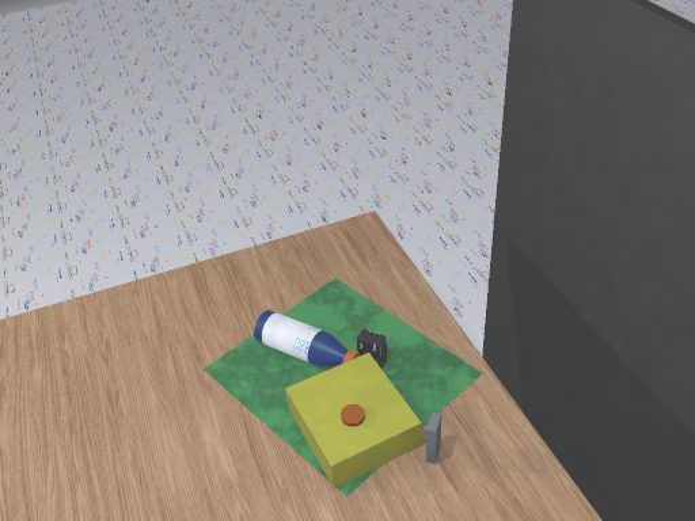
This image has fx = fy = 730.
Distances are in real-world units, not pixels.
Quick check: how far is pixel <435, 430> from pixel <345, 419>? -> approx. 12.1 centimetres
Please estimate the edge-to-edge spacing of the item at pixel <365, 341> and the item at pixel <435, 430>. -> approx. 15.3 centimetres
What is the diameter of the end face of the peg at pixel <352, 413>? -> approx. 3.2 centimetres
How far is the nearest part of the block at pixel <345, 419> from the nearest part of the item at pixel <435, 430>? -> approx. 1.3 centimetres
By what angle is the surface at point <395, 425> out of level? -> approx. 1 deg
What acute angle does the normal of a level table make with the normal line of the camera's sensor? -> approx. 50 deg
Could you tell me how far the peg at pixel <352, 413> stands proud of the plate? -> approx. 0.7 centimetres
